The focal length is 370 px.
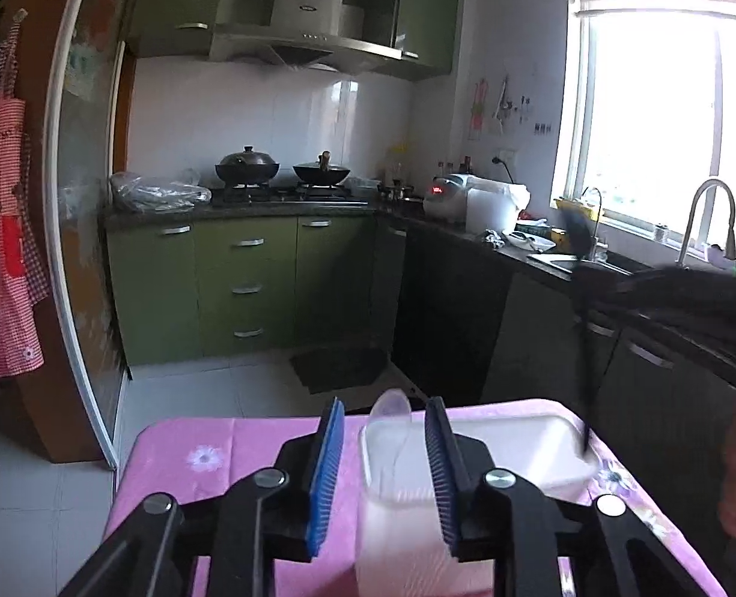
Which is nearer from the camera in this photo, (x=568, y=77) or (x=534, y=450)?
(x=534, y=450)

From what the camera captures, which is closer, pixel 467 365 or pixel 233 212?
pixel 467 365

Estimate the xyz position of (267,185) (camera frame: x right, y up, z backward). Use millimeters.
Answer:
(-550, 617, -1898)

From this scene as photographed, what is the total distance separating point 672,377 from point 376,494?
0.82 metres

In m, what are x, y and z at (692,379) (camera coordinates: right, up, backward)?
(0.707, -0.166, -0.559)

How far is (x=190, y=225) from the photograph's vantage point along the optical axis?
4.681 ft

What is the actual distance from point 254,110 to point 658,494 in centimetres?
238.3

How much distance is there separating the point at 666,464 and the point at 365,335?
5.289 feet

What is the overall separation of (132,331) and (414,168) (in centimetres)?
183.9

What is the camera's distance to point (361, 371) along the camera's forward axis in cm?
181.3

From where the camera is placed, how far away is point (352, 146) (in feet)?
7.09

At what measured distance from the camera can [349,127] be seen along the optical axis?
2104 mm

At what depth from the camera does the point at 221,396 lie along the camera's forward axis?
1.53 metres

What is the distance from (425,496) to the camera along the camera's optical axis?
0.16 m

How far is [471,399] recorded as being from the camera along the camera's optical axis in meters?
1.29

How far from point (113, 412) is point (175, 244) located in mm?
750

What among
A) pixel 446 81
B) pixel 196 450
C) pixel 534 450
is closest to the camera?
pixel 534 450

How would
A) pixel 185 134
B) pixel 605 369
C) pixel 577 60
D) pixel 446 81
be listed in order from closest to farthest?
pixel 605 369
pixel 577 60
pixel 185 134
pixel 446 81

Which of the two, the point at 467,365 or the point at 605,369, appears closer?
the point at 605,369

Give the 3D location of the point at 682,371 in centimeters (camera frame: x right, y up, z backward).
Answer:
(69.2, -14.9, -58.2)

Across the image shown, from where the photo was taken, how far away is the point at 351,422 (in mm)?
433

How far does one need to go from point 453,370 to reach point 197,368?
121.7cm

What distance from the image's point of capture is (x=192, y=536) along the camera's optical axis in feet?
0.21
